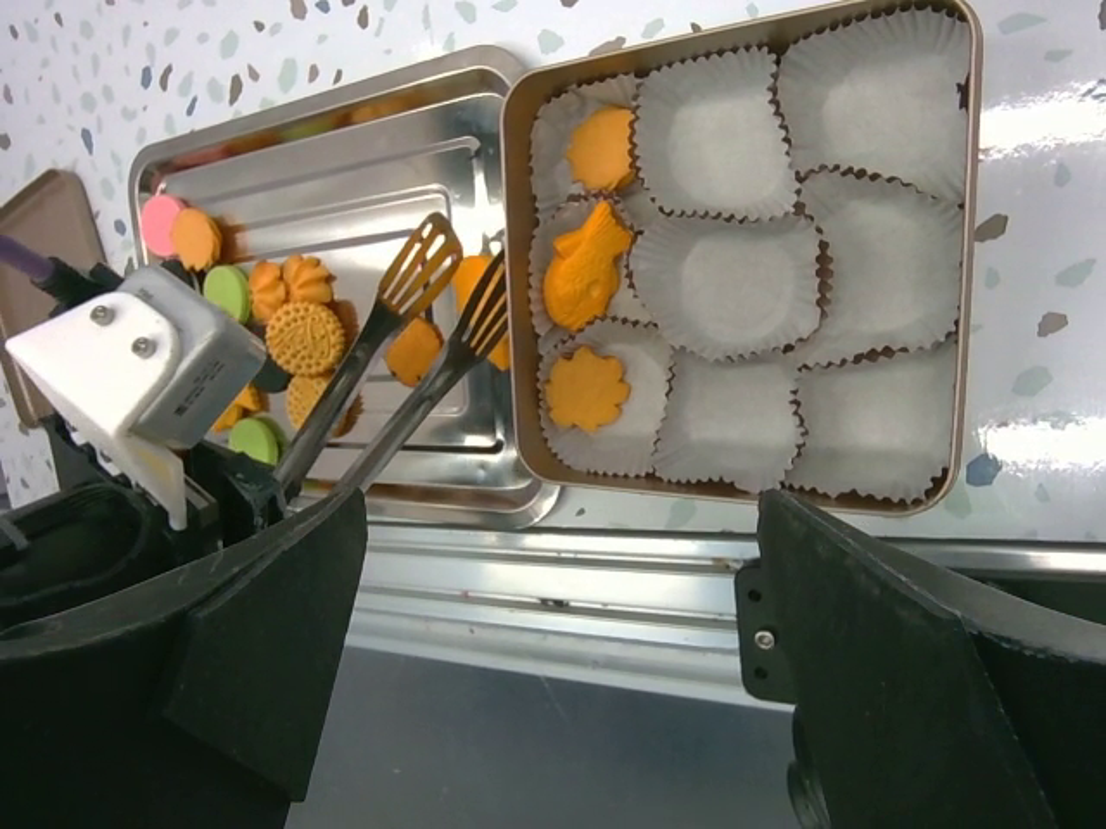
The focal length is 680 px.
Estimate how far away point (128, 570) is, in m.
0.223
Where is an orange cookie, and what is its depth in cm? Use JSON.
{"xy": [305, 341], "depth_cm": 42.5}
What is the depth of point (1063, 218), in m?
0.258
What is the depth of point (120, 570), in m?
0.222
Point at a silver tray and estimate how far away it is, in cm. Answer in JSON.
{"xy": [332, 173], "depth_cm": 42.1}
